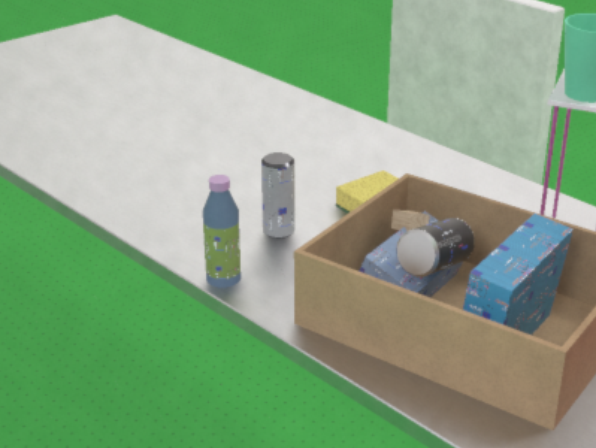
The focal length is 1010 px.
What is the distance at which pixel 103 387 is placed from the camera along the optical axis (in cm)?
250.1

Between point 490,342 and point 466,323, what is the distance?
0.125 feet

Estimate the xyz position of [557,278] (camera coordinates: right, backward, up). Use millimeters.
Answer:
(367, -1411, -77)

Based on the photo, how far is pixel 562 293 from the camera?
59.11 inches

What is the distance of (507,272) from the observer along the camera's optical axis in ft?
4.18

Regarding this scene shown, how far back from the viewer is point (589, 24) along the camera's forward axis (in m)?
1.45

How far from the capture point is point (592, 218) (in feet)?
5.63

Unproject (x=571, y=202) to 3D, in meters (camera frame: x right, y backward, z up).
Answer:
(0.483, -1.768, 0.038)

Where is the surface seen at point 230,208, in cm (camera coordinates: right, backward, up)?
(-9.7, -147.8, 2.3)

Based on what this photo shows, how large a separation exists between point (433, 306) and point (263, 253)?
0.41 metres

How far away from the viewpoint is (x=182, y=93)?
2.21 m

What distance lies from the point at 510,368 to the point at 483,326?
0.204ft

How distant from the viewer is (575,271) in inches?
57.93

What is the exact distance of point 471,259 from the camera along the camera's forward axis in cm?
157.9

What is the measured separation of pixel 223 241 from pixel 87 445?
1.02 m

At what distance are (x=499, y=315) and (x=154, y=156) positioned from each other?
881mm

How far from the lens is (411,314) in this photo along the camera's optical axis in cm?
130.5
